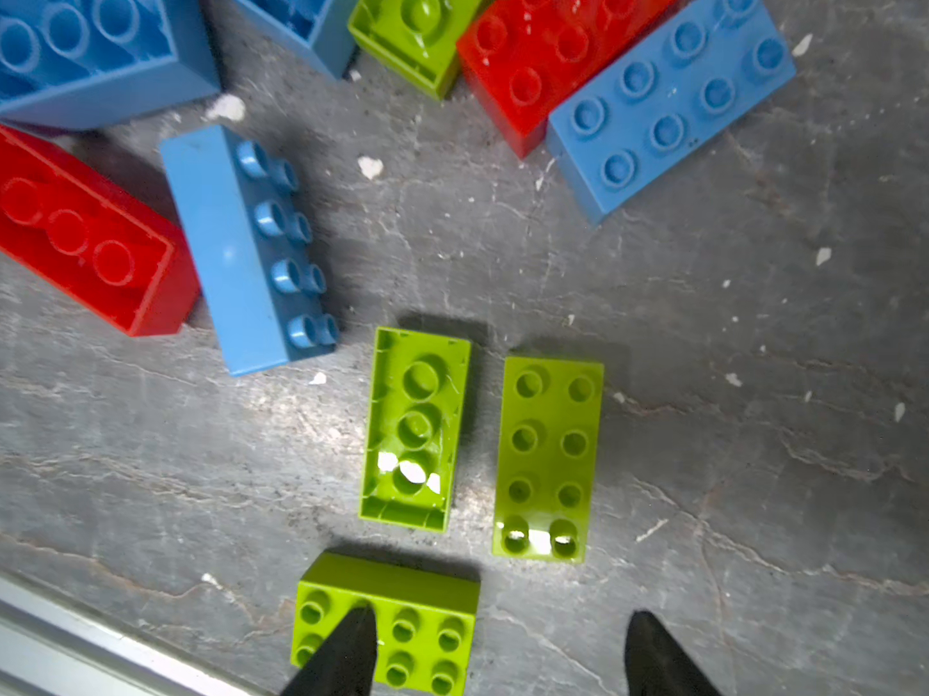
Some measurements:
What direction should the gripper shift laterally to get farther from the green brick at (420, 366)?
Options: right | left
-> right
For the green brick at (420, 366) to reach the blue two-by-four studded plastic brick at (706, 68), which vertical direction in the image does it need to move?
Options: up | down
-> up
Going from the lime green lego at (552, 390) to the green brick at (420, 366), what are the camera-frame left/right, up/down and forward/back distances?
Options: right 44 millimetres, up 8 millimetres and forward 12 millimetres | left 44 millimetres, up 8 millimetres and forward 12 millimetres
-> left 44 millimetres, up 8 millimetres and forward 12 millimetres
